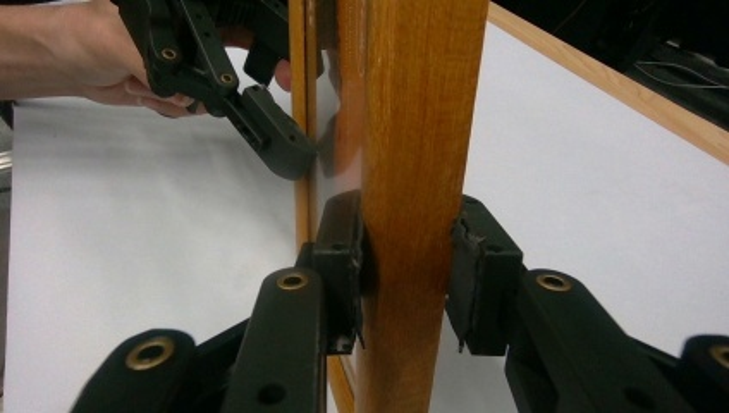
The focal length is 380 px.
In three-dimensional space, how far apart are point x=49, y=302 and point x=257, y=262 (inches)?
Around 4.5 in.
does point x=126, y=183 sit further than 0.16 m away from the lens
Yep
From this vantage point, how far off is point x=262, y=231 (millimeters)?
About 245 mm.
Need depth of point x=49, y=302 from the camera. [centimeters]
About 20.6 cm from the camera.
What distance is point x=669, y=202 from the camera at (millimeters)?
It's 276 mm away.
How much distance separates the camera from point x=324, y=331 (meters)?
The camera is 0.062 m from point x=324, y=331.
